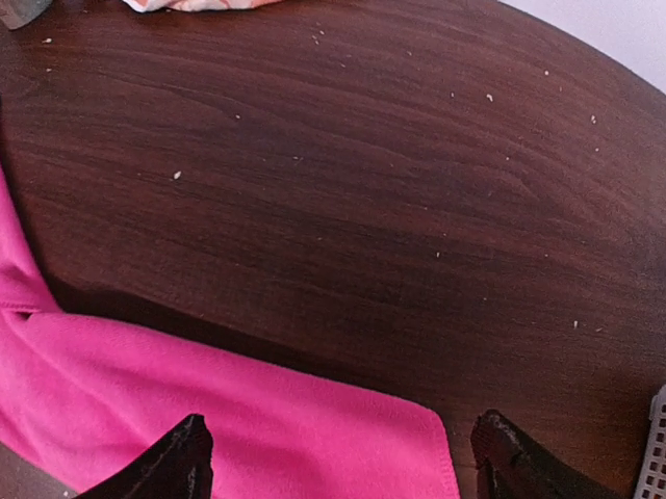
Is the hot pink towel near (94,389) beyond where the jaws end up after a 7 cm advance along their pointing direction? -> no
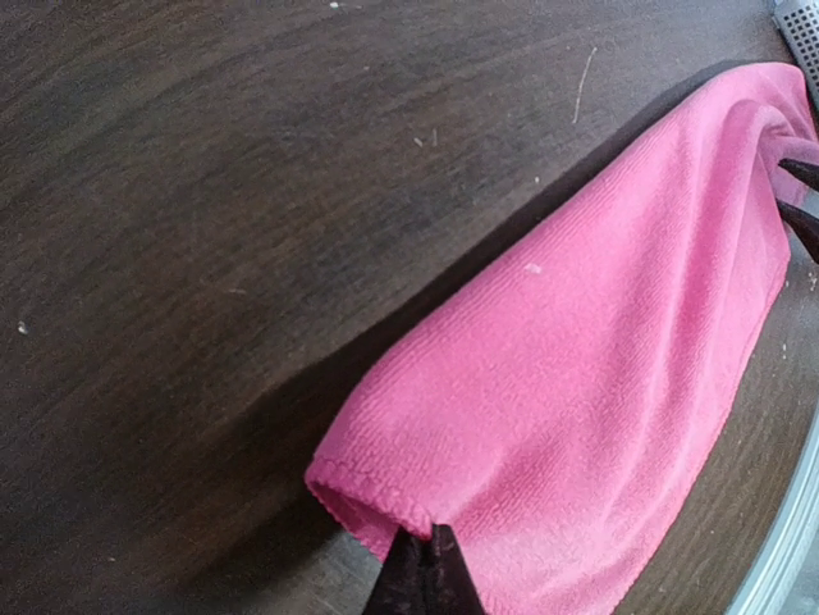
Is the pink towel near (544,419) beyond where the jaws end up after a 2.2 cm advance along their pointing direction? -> yes
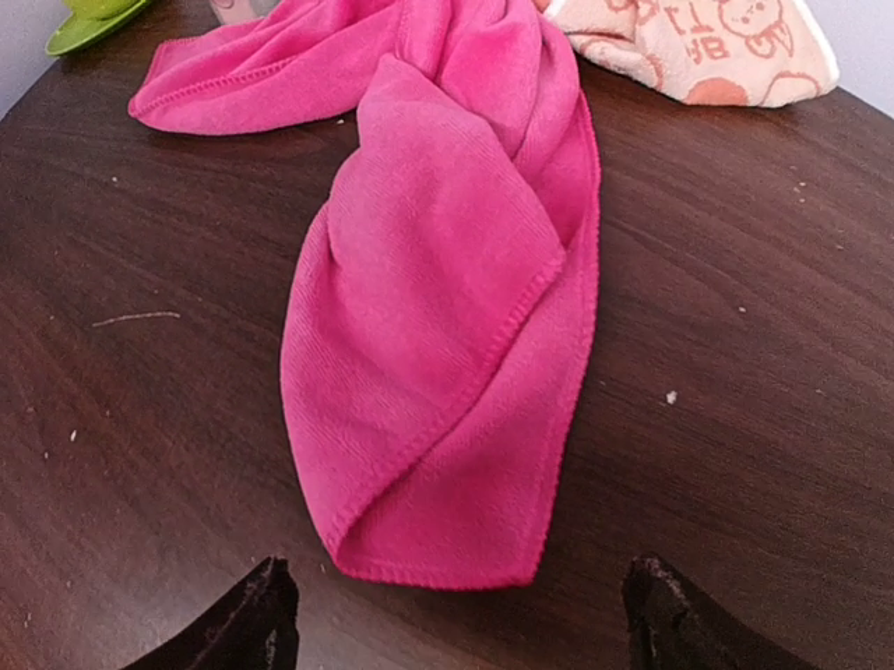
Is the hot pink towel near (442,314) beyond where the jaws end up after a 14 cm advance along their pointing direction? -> no
